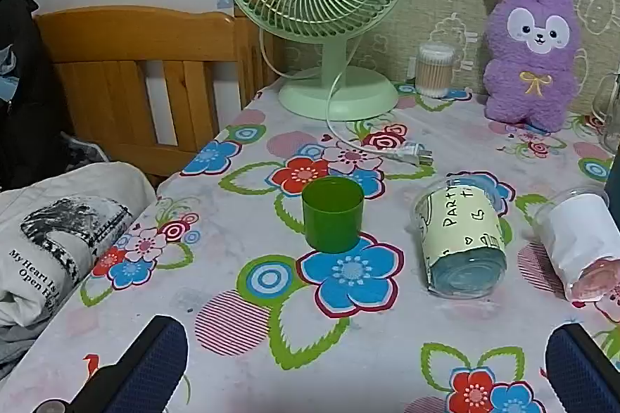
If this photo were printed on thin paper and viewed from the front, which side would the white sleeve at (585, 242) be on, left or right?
right
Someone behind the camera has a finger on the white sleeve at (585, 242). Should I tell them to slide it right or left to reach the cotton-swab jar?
left
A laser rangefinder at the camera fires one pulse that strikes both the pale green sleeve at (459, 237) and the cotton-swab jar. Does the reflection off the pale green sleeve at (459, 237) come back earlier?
yes
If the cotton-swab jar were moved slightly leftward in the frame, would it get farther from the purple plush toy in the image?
yes
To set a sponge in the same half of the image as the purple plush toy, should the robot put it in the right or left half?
right
